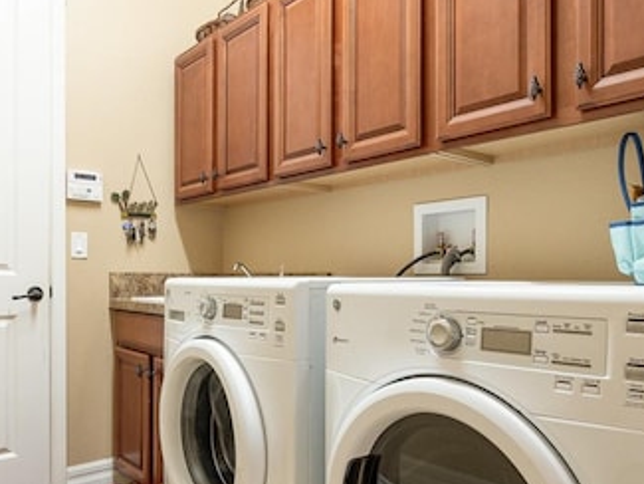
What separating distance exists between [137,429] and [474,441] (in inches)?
67.1

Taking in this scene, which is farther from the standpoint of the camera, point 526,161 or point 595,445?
point 526,161

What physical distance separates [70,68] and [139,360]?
131 cm

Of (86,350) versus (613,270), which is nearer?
(613,270)

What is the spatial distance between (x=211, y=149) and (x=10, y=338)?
1145mm

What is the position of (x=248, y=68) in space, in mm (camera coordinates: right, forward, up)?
(-298, 2285, 678)

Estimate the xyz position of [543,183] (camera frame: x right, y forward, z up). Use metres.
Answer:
(0.64, 1.70, 0.16)

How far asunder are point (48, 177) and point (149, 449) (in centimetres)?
121

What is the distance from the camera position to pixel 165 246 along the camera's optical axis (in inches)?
107

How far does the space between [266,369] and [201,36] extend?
188 cm

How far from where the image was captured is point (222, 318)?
140 cm

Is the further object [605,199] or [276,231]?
[276,231]

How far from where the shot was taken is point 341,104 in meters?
1.90

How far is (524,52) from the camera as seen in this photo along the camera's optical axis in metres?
1.42

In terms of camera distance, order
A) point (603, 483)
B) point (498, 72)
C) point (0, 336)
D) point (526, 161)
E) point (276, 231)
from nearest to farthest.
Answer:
point (603, 483), point (498, 72), point (526, 161), point (0, 336), point (276, 231)

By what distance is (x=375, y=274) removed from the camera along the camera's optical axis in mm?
2176

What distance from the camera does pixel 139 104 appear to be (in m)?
2.68

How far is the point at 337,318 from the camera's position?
3.65 feet

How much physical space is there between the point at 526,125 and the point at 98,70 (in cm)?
195

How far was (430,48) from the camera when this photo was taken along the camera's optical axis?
1.65 m

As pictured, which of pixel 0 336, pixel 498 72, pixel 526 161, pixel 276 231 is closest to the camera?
pixel 498 72

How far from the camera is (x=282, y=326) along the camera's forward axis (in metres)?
1.24

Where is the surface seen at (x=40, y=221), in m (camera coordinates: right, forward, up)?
(-1.18, 2.32, 0.08)
